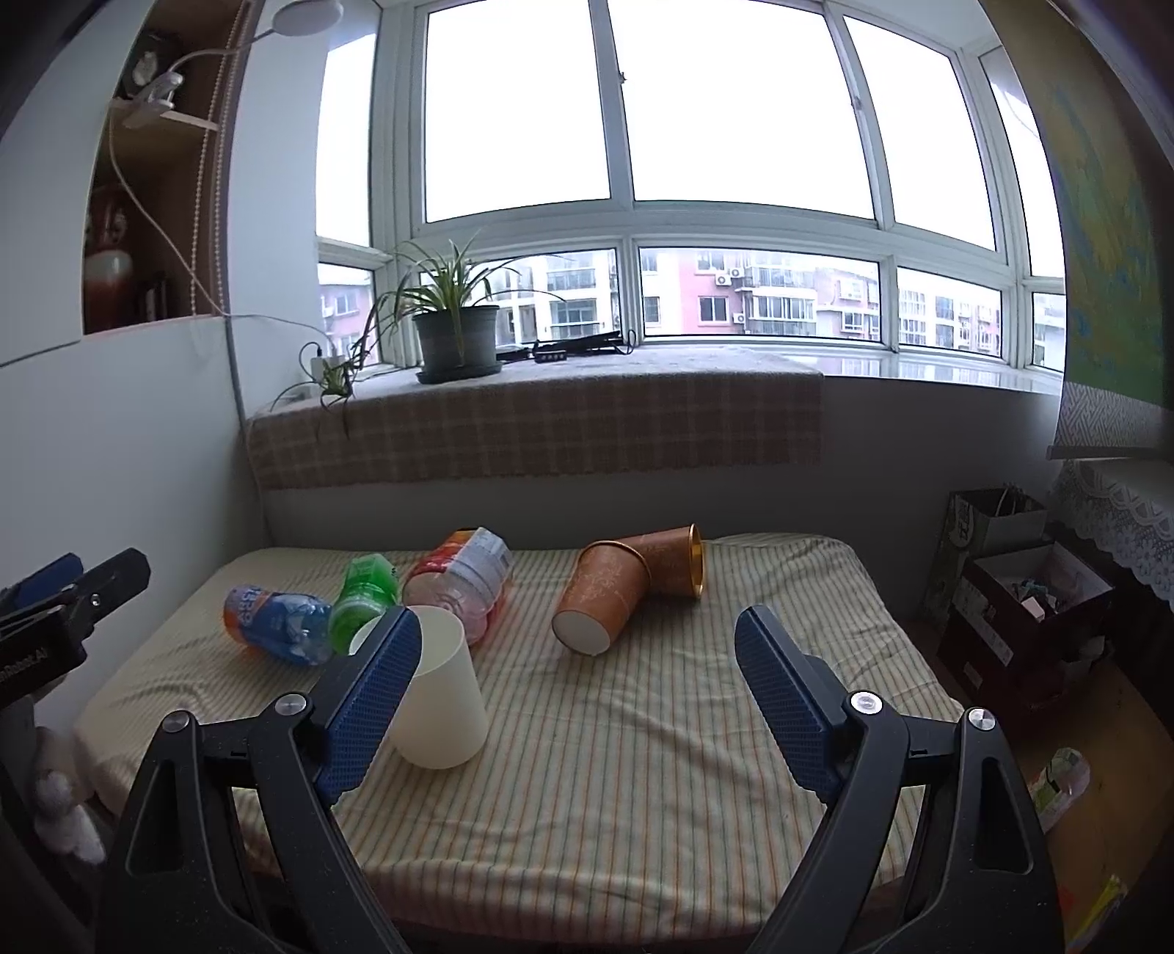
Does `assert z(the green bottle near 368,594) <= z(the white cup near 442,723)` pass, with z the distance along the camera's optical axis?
No.
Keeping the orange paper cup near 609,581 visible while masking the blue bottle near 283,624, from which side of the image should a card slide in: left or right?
Left.
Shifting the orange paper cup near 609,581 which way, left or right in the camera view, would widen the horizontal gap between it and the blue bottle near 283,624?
Right.
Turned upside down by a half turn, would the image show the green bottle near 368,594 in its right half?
Yes.
